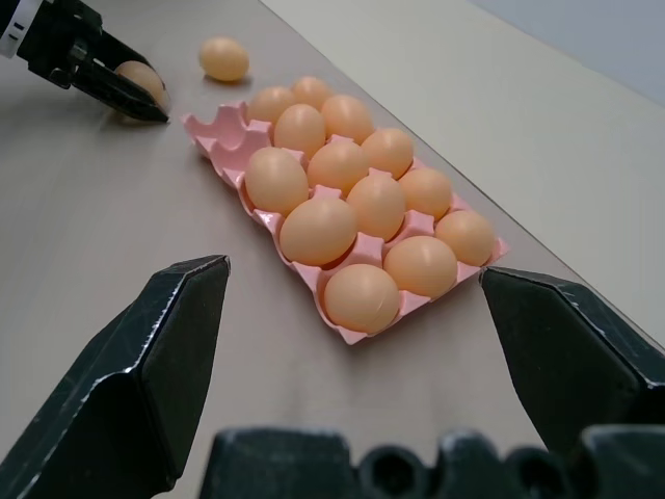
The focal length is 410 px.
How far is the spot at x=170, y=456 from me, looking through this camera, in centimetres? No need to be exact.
~6 centimetres
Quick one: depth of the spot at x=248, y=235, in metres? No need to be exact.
~0.29 metres
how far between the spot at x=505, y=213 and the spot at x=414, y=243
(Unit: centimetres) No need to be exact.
~14 centimetres
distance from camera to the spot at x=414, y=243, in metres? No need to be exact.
~0.24 metres
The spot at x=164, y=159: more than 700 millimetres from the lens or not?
Nope
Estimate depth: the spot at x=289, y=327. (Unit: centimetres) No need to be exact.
~24 centimetres
